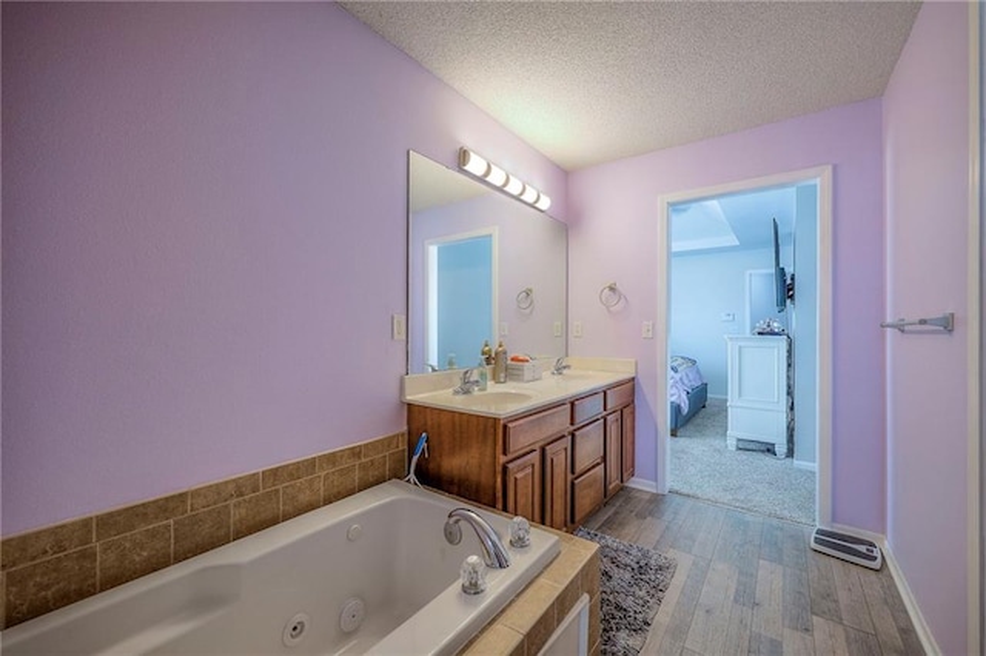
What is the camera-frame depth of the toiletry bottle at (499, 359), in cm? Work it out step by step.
Opposite edges: (501, 341), (499, 383)
Actual span across the view ≈ 25.1 cm
Span in the image = √((501 - 499)² + (383 - 341)²) = 42 px
Focal length ≈ 400 px
Depth = focal length × actual span / span in the image = 400 × 25.1 / 42 = 239.0 cm
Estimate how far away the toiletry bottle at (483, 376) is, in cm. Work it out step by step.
Opposite edges: (483, 357), (482, 391)
Actual span across the view ≈ 18.5 cm
Span in the image = √((483 - 482)² + (391 - 357)²) = 34 px
Depth = focal length × actual span / span in the image = 400 × 18.5 / 34 = 217.6 cm
